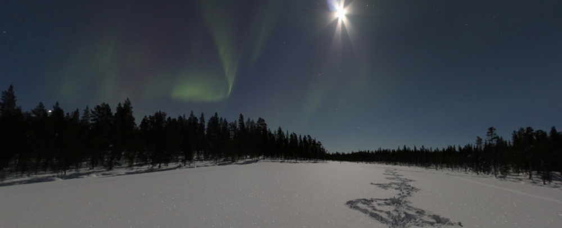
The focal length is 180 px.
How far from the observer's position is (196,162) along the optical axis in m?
53.7

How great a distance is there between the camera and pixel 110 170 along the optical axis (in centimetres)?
3488

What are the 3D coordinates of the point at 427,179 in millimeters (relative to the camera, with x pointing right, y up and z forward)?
(18710, -8439, 23156)

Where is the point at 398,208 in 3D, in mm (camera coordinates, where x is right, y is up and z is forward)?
(5721, -4602, 8805)

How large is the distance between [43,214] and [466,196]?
2395 cm

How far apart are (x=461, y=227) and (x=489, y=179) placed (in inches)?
2151

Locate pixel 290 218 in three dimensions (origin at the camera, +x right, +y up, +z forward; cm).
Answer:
(37, -396, 689)

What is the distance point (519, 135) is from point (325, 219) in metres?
117

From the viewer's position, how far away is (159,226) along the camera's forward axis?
591 cm

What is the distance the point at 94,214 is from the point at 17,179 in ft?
123

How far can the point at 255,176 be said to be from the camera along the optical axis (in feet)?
61.9

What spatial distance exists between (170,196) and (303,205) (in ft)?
23.6

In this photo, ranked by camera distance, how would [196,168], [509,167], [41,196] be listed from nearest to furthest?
[41,196] → [196,168] → [509,167]

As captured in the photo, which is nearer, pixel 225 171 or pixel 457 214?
pixel 457 214

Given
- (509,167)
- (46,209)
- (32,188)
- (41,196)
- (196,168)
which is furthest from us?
(509,167)

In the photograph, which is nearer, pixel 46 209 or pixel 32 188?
pixel 46 209

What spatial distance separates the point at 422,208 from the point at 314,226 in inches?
266

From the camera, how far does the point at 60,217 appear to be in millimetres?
6906

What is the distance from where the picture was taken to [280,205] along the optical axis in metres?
8.50

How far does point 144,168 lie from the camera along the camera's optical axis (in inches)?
1526

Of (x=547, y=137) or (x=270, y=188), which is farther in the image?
(x=547, y=137)

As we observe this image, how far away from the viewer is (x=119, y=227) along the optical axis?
19.4ft

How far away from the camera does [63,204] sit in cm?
880
